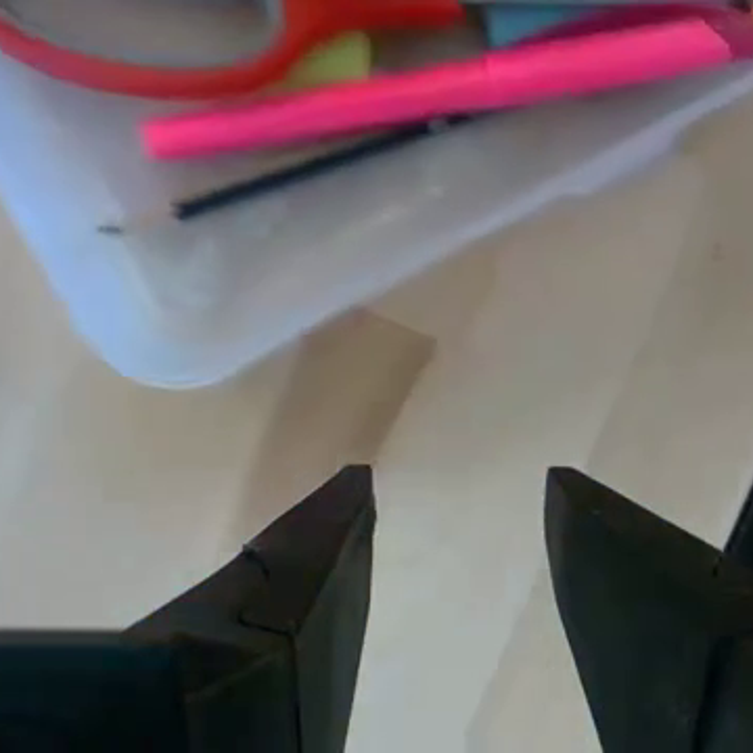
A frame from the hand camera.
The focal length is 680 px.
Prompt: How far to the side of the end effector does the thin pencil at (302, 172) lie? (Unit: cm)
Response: 3.5 cm to the left.

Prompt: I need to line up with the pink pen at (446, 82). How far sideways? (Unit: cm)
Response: 0.3 cm to the left.

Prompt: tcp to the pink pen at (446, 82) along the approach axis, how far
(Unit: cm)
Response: 5.2 cm.

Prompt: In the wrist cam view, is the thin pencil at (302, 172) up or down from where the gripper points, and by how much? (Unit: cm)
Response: 4.8 cm up.

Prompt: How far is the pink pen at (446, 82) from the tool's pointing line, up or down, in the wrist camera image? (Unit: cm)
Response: 6.6 cm up.

